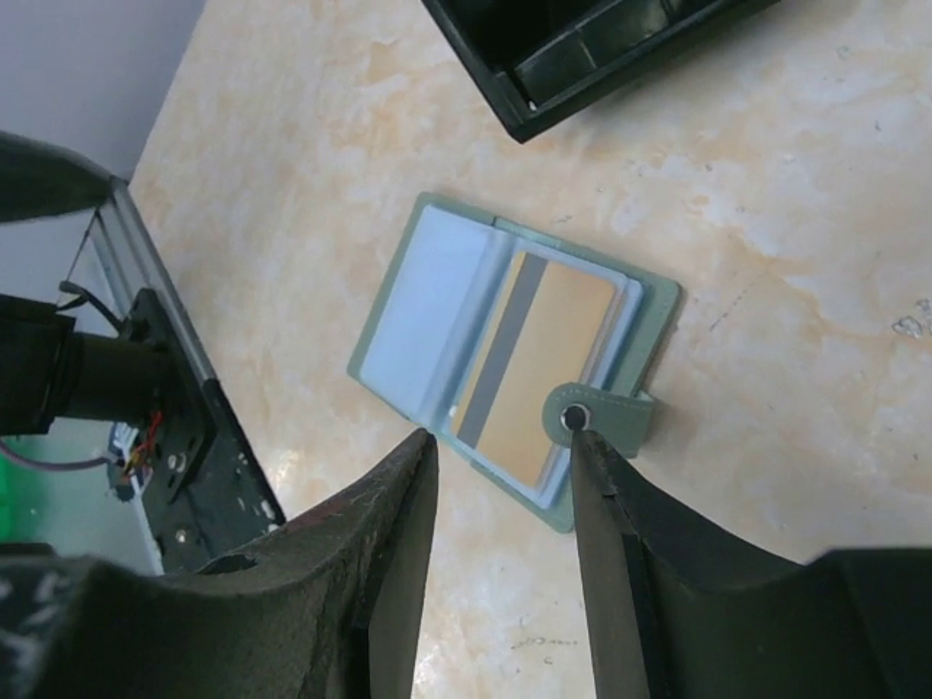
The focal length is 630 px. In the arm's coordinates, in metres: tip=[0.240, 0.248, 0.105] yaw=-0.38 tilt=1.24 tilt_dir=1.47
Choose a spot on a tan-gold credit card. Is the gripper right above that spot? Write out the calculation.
Tan-gold credit card: at (555, 305)
Where the gripper would land: (673, 469)
Gap right in the picture ≈ -0.040 m
Gap up in the picture ≈ 0.066 m
Picture right, in the arm's axes = (cos(yaw), sin(yaw)) = (cos(-0.38), sin(-0.38)) = (0.929, -0.371)
Picture up, in the arm's axes = (-sin(yaw), cos(yaw)) = (0.371, 0.929)
Move = gap right × picture right + gap up × picture up = -0.040 × (0.929, -0.371) + 0.066 × (0.371, 0.929) = (-0.013, 0.076) m
New position = tip + move = (0.240, 0.248) + (-0.013, 0.076) = (0.227, 0.324) m
Length of the move = √((-0.013)² + 0.076²) = 0.077 m
Lined up (within 0.02 m)? 0.077 ≥ 0.02, so no
